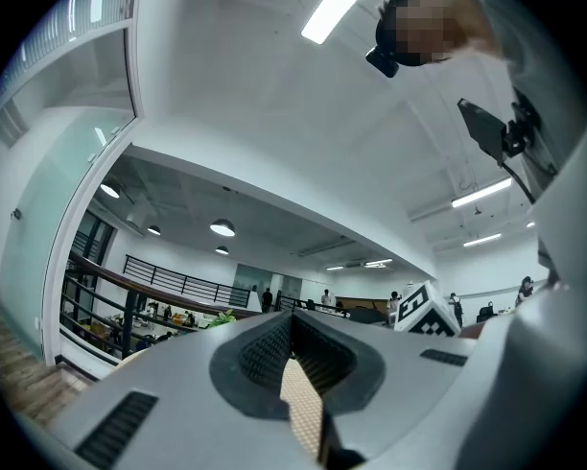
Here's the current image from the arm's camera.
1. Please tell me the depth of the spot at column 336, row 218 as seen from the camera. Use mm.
1835 millimeters or so.
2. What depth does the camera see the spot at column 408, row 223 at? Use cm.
Depth: 333.9 centimeters.
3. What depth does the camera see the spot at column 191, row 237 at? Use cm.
It's 552.6 centimeters away.
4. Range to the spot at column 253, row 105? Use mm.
The depth is 1807 millimeters.
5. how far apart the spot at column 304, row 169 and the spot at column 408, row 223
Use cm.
roughly 333.8 centimeters
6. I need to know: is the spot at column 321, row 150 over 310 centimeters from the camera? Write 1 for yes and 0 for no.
0
